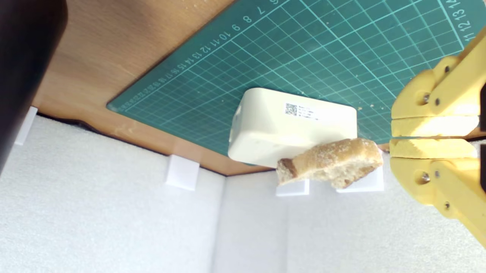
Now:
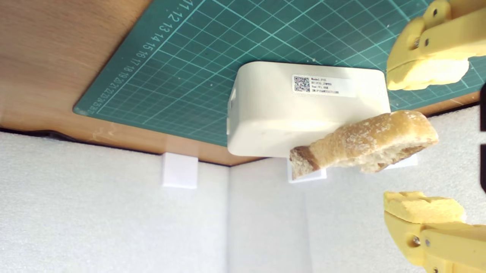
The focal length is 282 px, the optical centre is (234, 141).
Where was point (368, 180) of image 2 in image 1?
[342, 199]
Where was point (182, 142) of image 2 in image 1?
[188, 147]
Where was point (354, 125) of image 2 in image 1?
[325, 145]
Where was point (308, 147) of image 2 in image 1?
[291, 159]
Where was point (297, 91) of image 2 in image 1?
[287, 114]
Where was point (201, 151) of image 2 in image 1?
[203, 157]
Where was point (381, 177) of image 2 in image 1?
[353, 198]
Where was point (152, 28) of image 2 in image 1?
[186, 54]
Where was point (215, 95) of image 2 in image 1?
[224, 109]
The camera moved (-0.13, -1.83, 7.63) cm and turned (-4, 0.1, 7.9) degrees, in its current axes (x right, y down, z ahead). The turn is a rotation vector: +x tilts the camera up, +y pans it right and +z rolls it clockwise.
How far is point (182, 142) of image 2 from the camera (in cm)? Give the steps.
Same point in image 1: (188, 147)
Lens distortion: small
Without the rotation = (188, 147) rotated by (4, -0.1, -7.9) degrees = (187, 134)
Parallax in y = 134 - 142 = -8 px, too small to triangulate
Depth by eye ≈ 51.9 cm
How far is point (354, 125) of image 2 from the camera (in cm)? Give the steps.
Same point in image 1: (325, 145)
Lens distortion: small
Without the rotation = (325, 145) rotated by (4, -0.1, -7.9) degrees = (323, 113)
Parallax in x = 323 - 354 = -31 px
Pixels from centre = 323 - 234 = 89 px
Depth = (focal length · move right - pixels from centre · move ahead) / parallax = (282 · (-0.13) - 89 · 7.63) / (-31) = (-36.66 - 679.07) / (-31) = -715.73 / (-31) = 23.1 cm
